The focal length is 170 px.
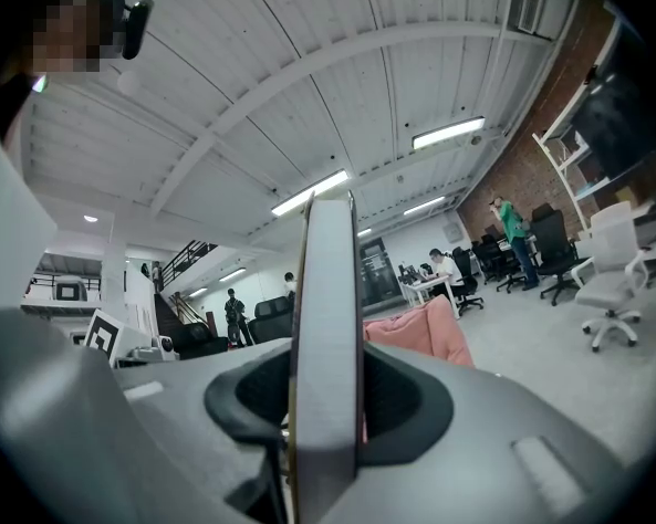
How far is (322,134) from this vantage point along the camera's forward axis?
5.791 ft

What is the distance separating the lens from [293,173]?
2.27 metres

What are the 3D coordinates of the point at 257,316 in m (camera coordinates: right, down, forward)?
(-0.663, 0.514, 1.460)

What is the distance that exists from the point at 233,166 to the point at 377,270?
15.309 ft

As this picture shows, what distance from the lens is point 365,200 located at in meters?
3.72

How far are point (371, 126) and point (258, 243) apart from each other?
3.33 metres

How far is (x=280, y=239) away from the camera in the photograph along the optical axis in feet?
13.93

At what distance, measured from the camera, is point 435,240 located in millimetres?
4780

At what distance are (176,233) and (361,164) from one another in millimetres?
3273

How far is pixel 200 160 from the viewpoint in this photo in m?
1.50

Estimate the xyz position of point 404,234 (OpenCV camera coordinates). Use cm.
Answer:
(247.6, -87.5, 507.0)

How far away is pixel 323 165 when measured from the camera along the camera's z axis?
230.0 centimetres

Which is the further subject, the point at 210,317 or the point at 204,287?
the point at 204,287

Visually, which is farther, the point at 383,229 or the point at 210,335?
the point at 383,229

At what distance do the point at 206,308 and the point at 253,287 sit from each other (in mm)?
1918

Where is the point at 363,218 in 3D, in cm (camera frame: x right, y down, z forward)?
(101.6, -125.7, 462.9)

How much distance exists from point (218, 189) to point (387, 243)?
15.536 feet

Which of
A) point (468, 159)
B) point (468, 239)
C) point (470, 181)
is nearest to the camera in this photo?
point (468, 159)

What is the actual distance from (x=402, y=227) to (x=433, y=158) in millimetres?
2635

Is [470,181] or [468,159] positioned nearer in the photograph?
[468,159]

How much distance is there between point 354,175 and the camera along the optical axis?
2716 millimetres

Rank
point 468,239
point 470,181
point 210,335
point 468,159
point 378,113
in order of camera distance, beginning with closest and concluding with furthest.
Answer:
point 210,335
point 378,113
point 468,159
point 470,181
point 468,239

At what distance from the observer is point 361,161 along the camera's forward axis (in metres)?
2.44
